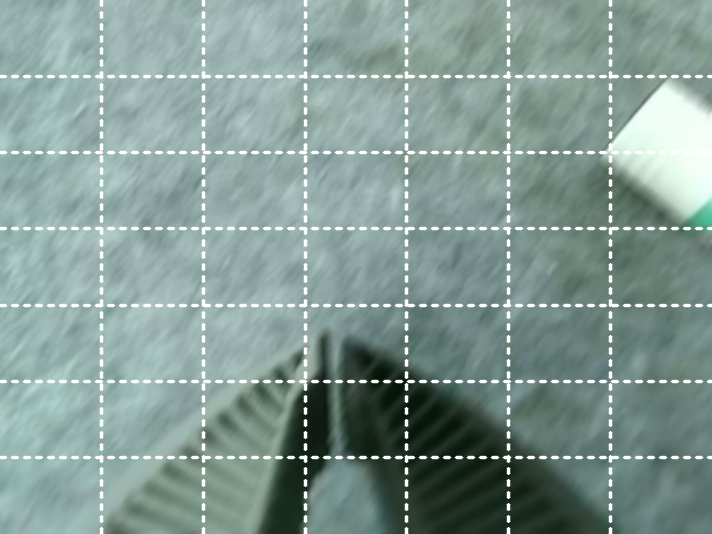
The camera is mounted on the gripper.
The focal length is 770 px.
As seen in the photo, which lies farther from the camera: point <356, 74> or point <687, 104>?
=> Point <356, 74>.
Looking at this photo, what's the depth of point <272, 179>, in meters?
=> 0.163 m.
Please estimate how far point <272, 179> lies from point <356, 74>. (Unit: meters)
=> 0.030 m.
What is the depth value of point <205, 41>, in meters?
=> 0.171 m.
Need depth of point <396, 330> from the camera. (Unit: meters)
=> 0.155 m.
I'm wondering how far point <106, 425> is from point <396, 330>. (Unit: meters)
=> 0.059 m.
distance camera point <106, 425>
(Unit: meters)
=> 0.152 m.
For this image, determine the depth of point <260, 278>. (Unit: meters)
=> 0.158 m.
